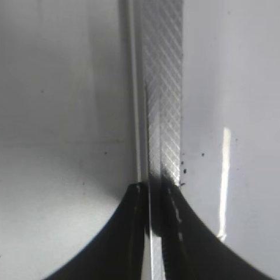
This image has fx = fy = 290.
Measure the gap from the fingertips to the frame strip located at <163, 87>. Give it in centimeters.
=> about 5 cm
